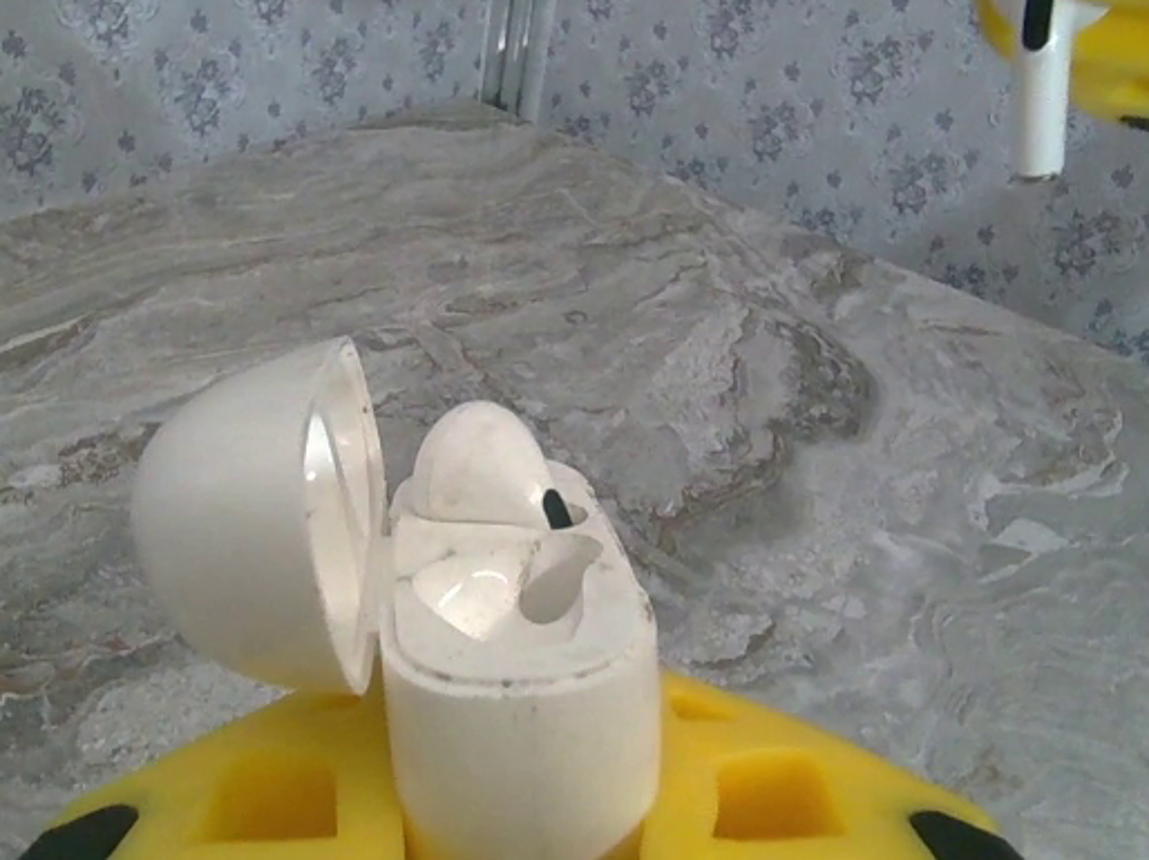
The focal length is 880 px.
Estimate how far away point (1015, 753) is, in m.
0.284
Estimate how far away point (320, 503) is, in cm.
6.3
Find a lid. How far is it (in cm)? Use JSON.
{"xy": [260, 490], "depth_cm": 5.9}
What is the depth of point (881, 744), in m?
0.280
